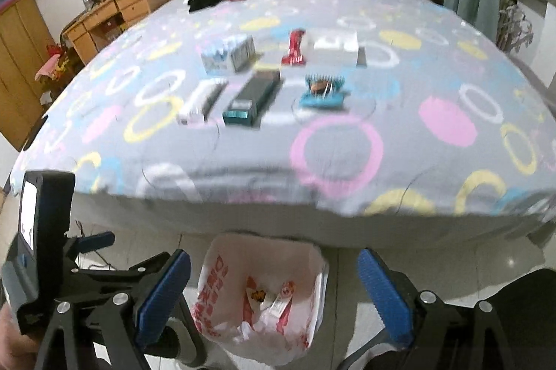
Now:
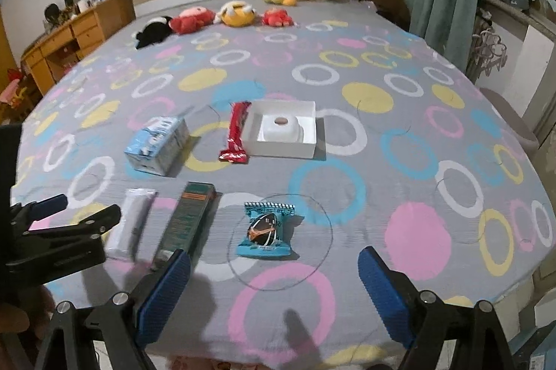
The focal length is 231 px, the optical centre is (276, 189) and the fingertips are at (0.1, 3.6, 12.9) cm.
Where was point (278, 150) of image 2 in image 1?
[329, 58]
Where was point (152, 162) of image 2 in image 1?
[226, 60]
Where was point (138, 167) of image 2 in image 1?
[210, 69]
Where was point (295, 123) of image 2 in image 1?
[341, 42]
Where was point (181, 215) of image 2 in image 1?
[253, 85]
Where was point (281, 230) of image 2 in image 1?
[335, 89]
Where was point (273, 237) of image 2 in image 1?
[329, 90]
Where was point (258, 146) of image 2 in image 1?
[313, 54]
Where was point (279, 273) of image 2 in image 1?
[333, 120]
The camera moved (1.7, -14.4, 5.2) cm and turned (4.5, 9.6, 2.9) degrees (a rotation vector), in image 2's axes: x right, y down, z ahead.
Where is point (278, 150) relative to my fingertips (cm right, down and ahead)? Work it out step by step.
Same point in image 1: (329, 58)
Lens distortion: too large to triangulate
Depth by eye ≈ 30.0 cm
Right of the camera = (x − centre x) × depth ÷ focal length = (278 − 276) × 30.0 ÷ 231 = 0.3 cm
Down from the camera = (y − centre y) × depth ÷ focal length = (150 − 189) × 30.0 ÷ 231 = -5.1 cm
Offset = (right, down, depth) − fingertips = (0.3, -5.1, 30.0) − (0.1, 3.6, 12.9) = (0.2, -8.7, 17.1) cm
Between the fingers? no
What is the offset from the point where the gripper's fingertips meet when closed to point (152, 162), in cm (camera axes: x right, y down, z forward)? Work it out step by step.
Same point in image 1: (226, 60)
Lens distortion: too large to triangulate
Depth by eye ≈ 27.0 cm
Right of the camera ≈ -16.2 cm
Down from the camera ≈ -3.6 cm
Offset = (right, down, depth) − fingertips = (-16.2, -3.6, 27.0) − (0.1, 3.6, 12.9) = (-16.3, -7.2, 14.1) cm
Between the fingers? no
